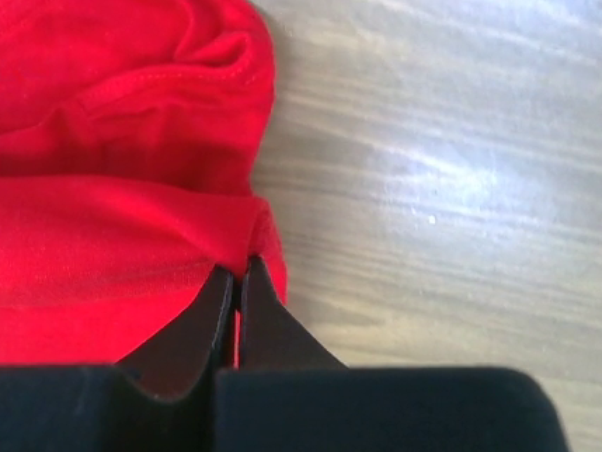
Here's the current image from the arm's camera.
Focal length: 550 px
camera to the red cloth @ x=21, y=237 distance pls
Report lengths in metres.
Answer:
About 0.158 m from the camera.
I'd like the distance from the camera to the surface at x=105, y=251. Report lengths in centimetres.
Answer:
I'd say 16.0 cm.
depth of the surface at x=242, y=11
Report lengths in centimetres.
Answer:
Roughly 17.8 cm.
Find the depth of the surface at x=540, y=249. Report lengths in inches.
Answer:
Looks like 8.7 in.
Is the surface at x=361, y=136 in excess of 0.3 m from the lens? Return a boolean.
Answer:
False
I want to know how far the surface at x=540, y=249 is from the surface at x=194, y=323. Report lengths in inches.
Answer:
Best guess: 6.6 in.
